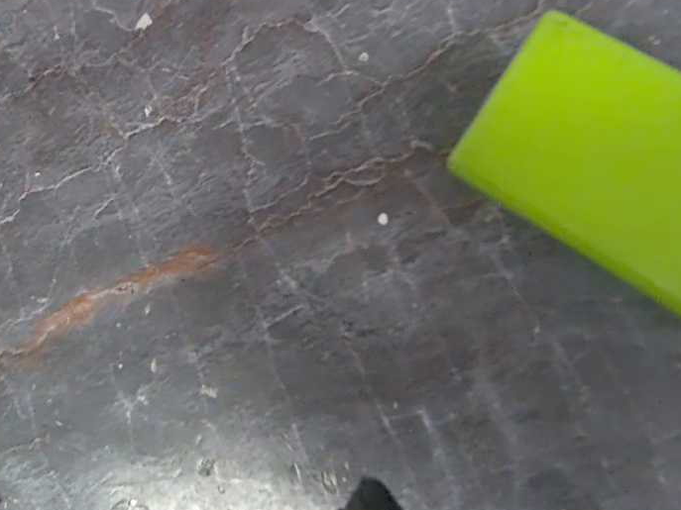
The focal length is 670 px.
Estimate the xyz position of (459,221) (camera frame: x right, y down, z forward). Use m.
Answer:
(0.022, -0.007, 0.148)

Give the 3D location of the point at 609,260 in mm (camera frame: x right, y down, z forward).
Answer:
(39, 0, 117)

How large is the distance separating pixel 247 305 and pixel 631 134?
81 millimetres

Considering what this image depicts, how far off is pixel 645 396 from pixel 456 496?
0.04 metres

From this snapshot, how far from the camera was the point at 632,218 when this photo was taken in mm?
115

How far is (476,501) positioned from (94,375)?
0.09 metres

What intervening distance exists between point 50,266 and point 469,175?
0.10 m

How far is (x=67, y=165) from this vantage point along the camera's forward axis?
0.524 feet

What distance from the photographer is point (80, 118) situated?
0.520ft

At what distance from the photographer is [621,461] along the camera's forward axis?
5.77 inches

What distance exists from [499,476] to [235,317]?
6.0 cm

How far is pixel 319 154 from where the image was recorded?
0.15 metres

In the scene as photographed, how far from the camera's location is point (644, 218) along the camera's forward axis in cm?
11.5

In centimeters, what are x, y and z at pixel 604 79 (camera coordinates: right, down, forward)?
(3.9, -2.6, 11.5)

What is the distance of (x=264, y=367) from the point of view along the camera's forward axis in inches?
6.11

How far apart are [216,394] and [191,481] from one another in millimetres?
20

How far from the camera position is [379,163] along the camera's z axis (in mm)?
149

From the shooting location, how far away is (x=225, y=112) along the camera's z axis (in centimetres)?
15.3
